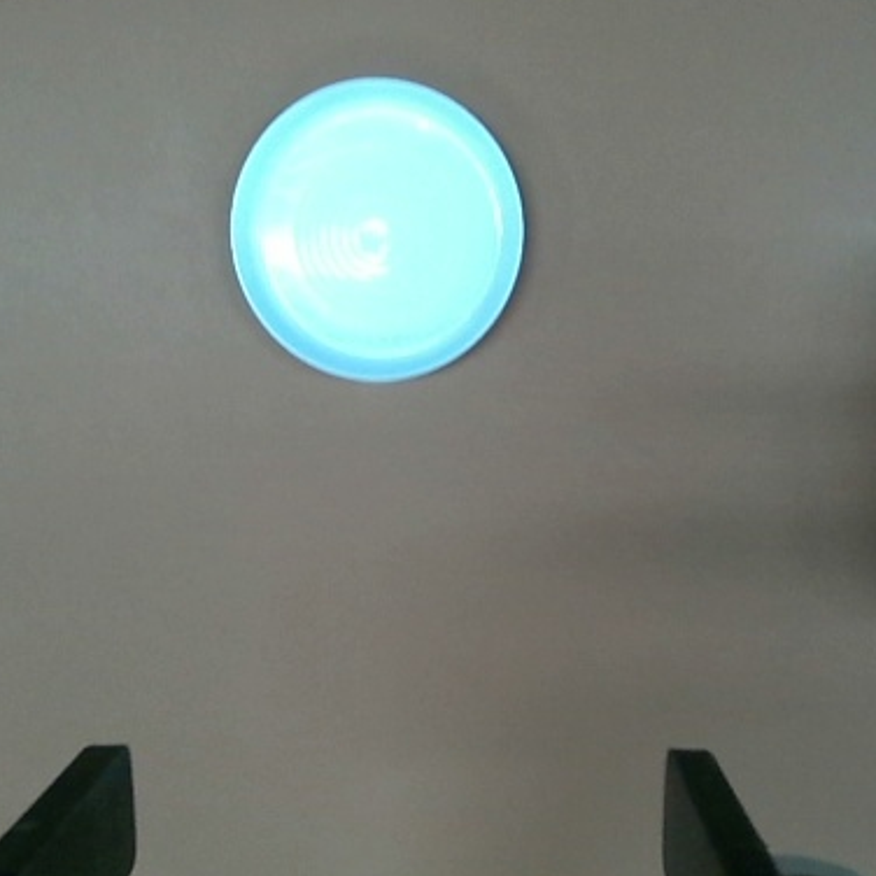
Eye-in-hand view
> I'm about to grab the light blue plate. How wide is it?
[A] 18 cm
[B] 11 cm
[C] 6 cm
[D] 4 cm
[A]
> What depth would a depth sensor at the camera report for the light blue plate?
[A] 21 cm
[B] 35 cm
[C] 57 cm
[C]
